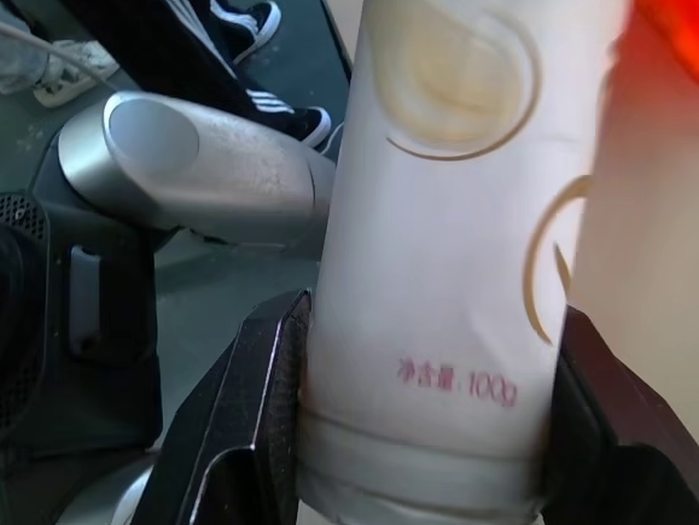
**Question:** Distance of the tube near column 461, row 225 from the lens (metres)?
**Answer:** 0.066 m

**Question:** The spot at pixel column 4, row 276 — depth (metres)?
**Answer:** 0.189 m

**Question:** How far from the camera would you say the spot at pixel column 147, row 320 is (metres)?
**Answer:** 0.254 m

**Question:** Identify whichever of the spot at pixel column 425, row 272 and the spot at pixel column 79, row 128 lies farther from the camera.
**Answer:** the spot at pixel column 79, row 128

